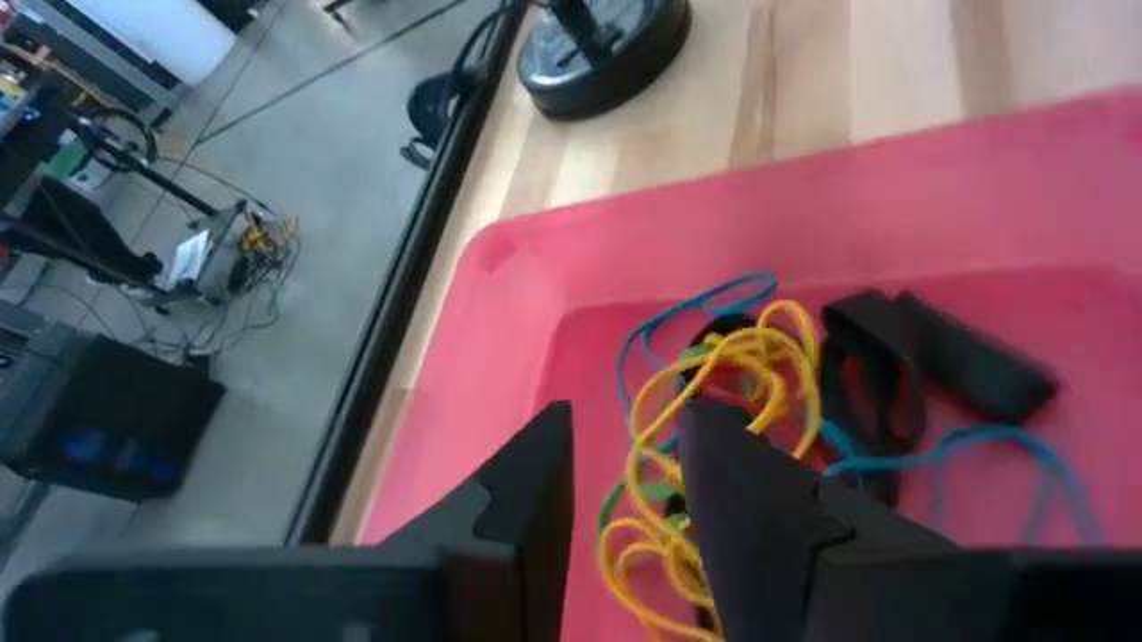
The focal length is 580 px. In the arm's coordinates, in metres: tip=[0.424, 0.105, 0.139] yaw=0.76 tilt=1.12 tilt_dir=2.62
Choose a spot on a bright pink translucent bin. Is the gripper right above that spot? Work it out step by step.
Bright pink translucent bin: pixel (982, 213)
Spot straight below the gripper: (795, 588)
Gap right in the image ~ 0.094 m
Gap up in the image ~ 0.093 m
Image right, in the arm's axes = (cos(yaw), sin(yaw)) = (cos(0.76), sin(0.76)) = (0.725, 0.689)
Image up, in the arm's axes = (-sin(yaw), cos(yaw)) = (-0.689, 0.725)
Move = gap right * image right + gap up * image up = 0.094 * (0.725, 0.689) + 0.093 * (-0.689, 0.725) = (0.004, 0.132) m
New position = tip + move = (0.424, 0.105) + (0.004, 0.132) = (0.428, 0.237) m
Length of the move = sqrt(0.004**2 + 0.132**2) = 0.132 m
Lined up (within 0.02 m)? 0.132 >= 0.02, so no
